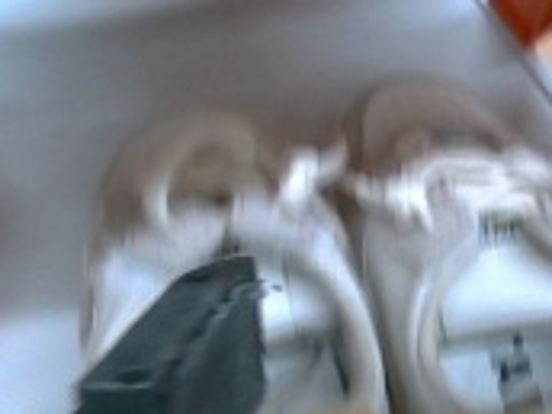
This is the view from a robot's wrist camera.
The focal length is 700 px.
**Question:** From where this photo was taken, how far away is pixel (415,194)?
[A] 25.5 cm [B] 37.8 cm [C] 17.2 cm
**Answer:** C

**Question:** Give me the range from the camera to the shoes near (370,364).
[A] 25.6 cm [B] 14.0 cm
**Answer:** B

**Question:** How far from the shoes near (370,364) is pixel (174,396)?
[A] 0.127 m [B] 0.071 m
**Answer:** B

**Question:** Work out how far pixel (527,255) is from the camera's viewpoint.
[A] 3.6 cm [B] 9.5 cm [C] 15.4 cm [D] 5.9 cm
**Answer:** C

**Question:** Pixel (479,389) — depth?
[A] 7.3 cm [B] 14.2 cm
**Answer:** B

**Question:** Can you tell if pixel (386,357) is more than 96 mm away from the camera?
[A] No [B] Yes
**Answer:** B

